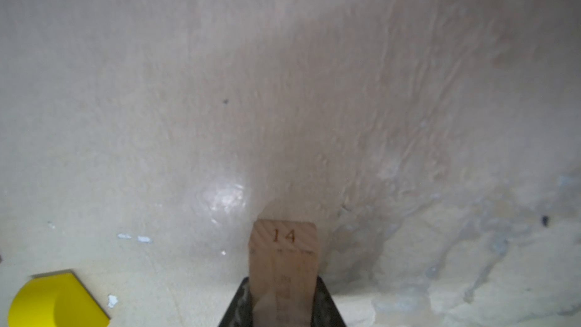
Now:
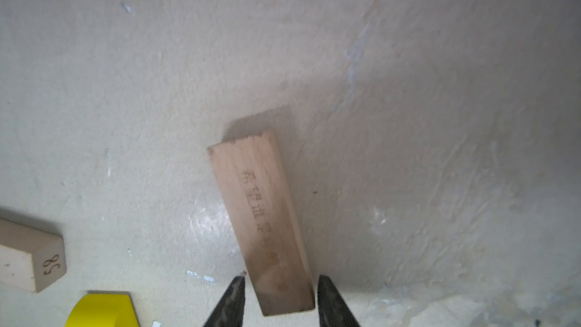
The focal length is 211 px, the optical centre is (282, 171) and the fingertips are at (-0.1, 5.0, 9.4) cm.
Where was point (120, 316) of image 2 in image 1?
[61, 295]
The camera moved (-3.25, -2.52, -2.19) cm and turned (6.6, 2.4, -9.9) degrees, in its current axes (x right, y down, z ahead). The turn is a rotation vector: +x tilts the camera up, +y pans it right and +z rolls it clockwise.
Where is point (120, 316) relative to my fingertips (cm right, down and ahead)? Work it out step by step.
Same point in image 1: (61, 295)
Lens distortion: small
With the camera's turn undone = (61, 295) rotated by (-6.6, -2.4, 9.9) degrees = (2, 290)
Parallax in x = 2 - 120 = -118 px
Pixels from centre = 2 - 282 = -280 px
Depth = (focal length * move right - pixels from centre * move ahead) / parallax = (211 * (-3.25) - (-280) * (-2.19)) / (-118) = (-685.75 - 613.2) / (-118) = -1298.95 / (-118) = 11.0 cm
Right of the camera: about -8.5 cm
Down from the camera: about 7.1 cm
Offset = (right, down, depth) - fingertips = (-8.5, 7.1, 11.0) - (-0.1, 5.0, 9.4) = (-8.4, 2.1, 1.6) cm
Between the fingers? no
